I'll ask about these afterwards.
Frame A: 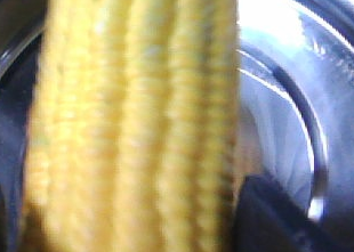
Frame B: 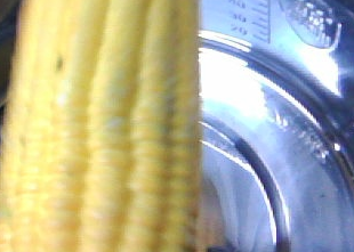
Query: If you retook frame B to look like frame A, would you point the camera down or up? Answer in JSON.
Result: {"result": "down"}
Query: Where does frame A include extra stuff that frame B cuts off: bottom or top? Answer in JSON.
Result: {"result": "bottom"}
